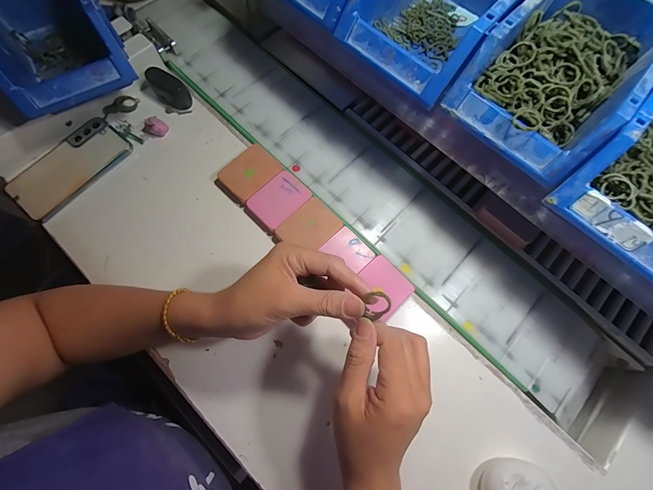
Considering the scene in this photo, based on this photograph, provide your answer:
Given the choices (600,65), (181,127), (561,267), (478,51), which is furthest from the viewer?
(181,127)

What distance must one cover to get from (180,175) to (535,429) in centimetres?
51.9

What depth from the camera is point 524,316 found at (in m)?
0.346

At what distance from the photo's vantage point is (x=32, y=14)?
1.219 ft

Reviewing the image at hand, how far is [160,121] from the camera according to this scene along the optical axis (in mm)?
391

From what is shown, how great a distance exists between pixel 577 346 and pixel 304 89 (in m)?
0.480

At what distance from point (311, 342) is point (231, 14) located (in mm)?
508

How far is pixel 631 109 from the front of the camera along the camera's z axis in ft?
0.715

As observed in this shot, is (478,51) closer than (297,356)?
Yes

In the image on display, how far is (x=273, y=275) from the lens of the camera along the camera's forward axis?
0.230m

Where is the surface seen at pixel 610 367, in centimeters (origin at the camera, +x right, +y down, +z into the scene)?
(35.2, 15.2, 36.5)

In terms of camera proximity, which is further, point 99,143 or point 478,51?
point 99,143

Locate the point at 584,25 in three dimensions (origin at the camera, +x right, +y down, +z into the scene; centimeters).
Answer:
(24.6, -20.8, 28.1)

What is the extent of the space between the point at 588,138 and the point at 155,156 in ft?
1.539

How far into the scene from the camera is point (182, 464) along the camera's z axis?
0.257 m

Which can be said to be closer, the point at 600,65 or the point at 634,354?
the point at 600,65

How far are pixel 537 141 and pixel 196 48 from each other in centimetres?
45.9

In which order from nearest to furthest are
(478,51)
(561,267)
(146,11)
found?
(478,51) → (561,267) → (146,11)

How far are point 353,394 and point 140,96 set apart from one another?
0.482m

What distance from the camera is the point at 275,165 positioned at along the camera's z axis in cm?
38.5

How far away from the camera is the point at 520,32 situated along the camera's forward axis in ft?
0.848

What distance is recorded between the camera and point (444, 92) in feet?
0.872

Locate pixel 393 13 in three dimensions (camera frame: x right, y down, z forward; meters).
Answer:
(0.074, -0.255, 0.325)
